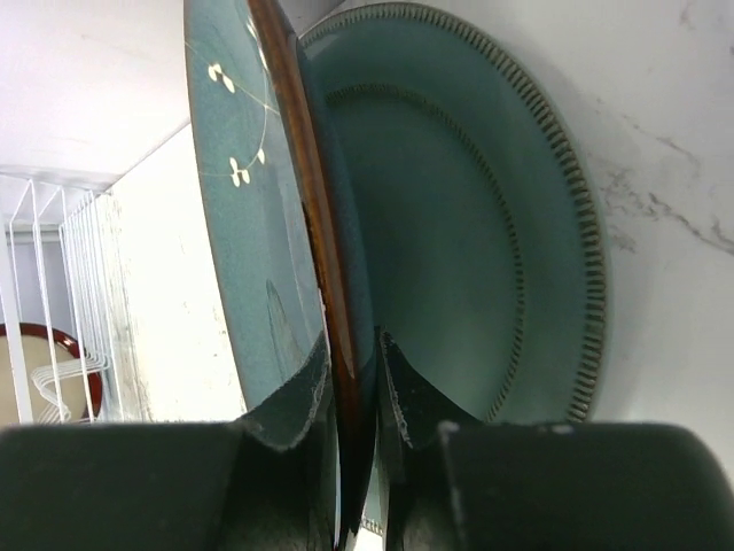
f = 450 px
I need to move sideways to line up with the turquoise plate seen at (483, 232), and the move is 4.6 cm right.
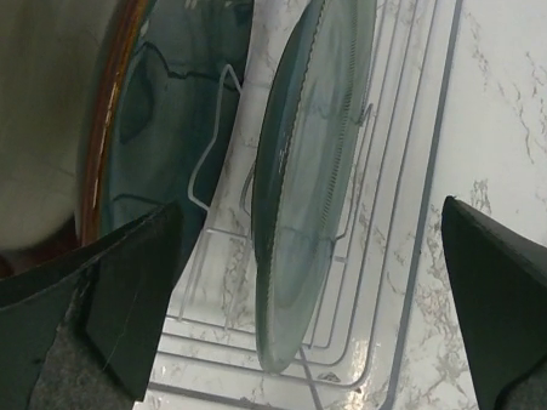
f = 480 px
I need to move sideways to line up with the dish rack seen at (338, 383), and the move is 1.9 cm right.
